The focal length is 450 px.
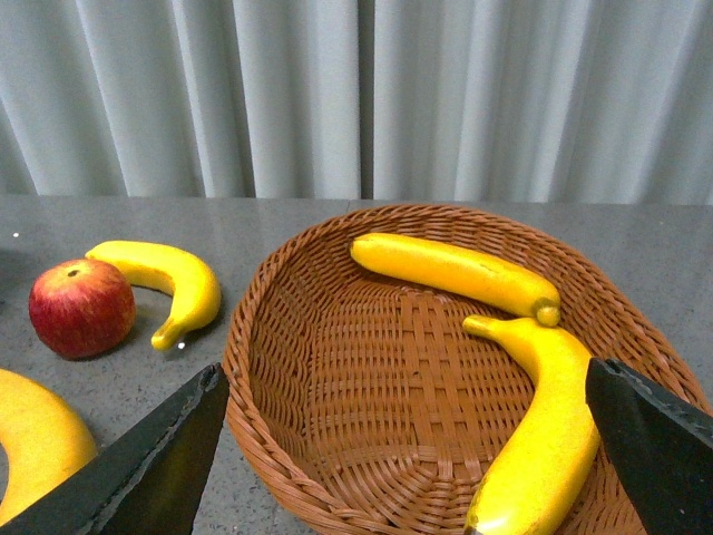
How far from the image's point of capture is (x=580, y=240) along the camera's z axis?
52.0cm

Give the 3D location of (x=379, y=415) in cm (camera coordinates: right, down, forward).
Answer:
(1.4, 8.9, 27.6)

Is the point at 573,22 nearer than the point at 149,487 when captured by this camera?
No

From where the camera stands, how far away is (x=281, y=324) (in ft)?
1.043

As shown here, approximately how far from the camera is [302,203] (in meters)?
0.631

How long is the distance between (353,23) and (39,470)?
53.4 centimetres

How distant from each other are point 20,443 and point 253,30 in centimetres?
49.7

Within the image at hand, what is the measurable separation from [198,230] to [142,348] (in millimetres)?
234

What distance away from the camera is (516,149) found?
62.0 centimetres

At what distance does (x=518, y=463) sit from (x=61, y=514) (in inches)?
7.68

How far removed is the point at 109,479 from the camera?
0.066 m

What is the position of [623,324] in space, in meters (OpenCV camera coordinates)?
(0.171, 0.033, 0.283)

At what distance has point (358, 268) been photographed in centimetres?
41.6

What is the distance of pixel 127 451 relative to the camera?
0.072 m

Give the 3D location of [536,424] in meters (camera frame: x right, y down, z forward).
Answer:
(0.092, 0.078, 0.227)

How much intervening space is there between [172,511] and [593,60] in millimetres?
670

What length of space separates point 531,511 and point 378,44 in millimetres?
528

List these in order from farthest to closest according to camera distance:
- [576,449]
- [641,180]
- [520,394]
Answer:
[641,180], [520,394], [576,449]

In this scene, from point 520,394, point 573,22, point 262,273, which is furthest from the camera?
point 573,22

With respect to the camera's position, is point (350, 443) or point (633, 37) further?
point (633, 37)

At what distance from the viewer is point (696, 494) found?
0.224ft

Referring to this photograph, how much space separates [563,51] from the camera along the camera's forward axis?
54.0cm
